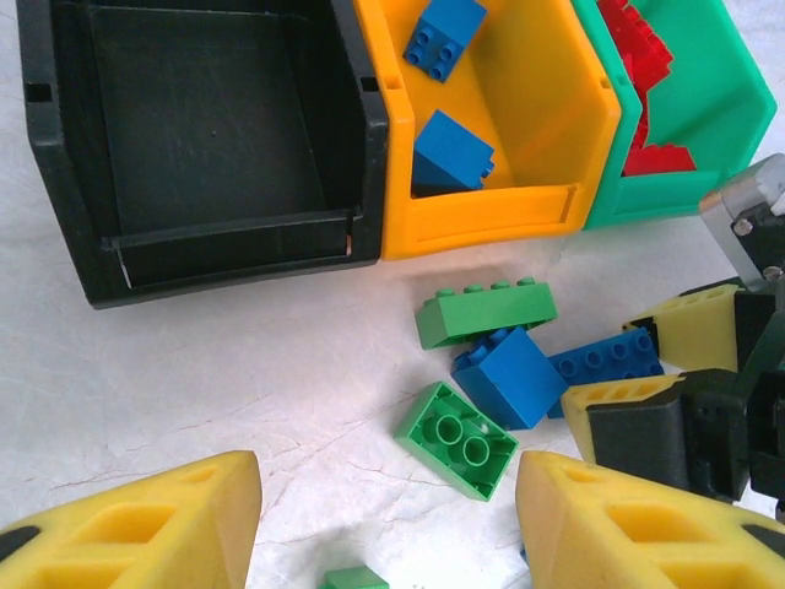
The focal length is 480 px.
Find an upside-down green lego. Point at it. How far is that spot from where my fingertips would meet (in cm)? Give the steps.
Where the fingertips would meet: at (389, 478), depth ≈ 9.3 cm
Upside-down green lego: at (458, 439), depth ≈ 21.8 cm
Forward = object depth - fingertip depth = 21.8 - 9.3 = 12.5 cm
Right of the fingertips ≈ 3.2 cm
Down from the fingertips ≈ 3.0 cm
Straight-line distance = √(forward² + right² + down²) = √(12.5² + 3.2² + 3.0²) = 13.2 cm
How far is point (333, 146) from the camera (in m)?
0.227
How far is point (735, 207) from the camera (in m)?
0.170
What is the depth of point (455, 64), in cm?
29.0
